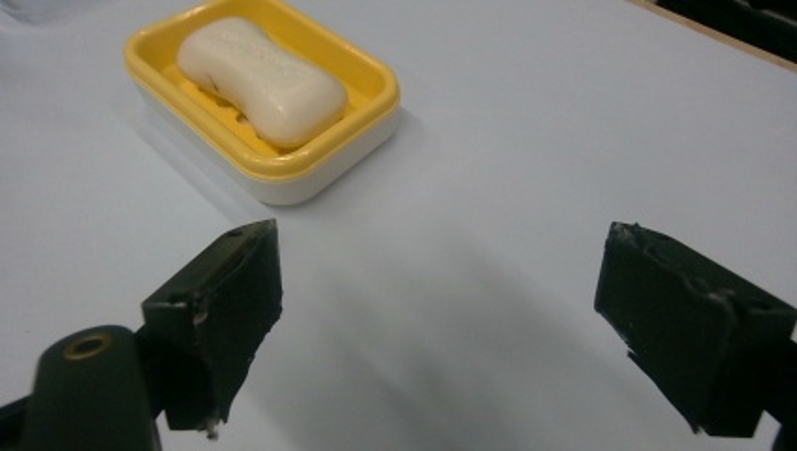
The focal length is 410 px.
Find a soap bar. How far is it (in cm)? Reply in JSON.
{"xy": [282, 91], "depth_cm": 19.0}
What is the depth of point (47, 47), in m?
0.25
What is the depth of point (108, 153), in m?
0.21
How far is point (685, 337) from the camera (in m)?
0.07
